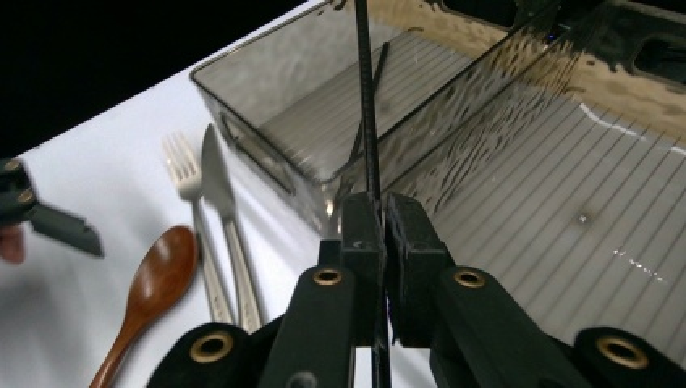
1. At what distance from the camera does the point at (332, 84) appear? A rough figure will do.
35 centimetres
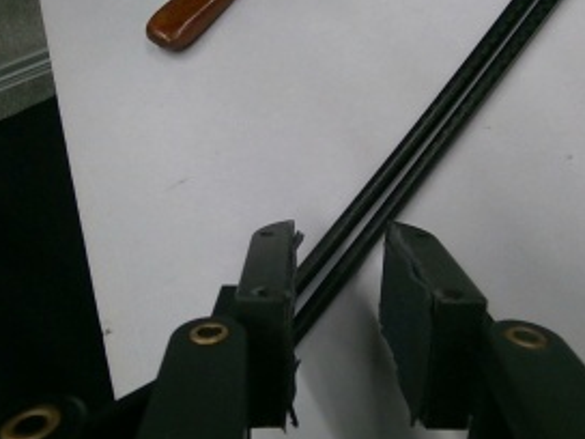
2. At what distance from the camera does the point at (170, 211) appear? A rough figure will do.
14 centimetres
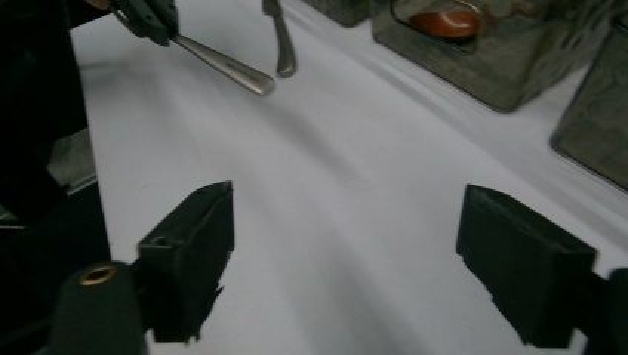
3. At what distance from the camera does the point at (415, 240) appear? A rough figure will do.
17 centimetres
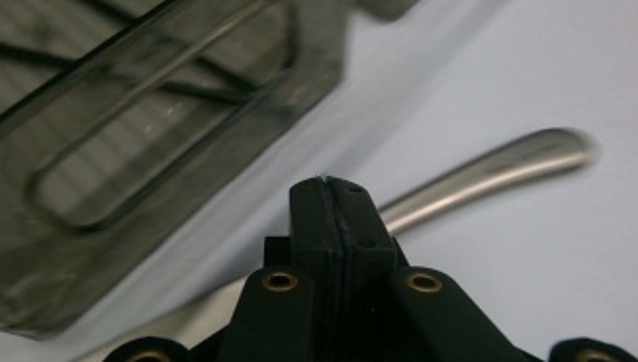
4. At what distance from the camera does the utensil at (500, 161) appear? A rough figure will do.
15 centimetres
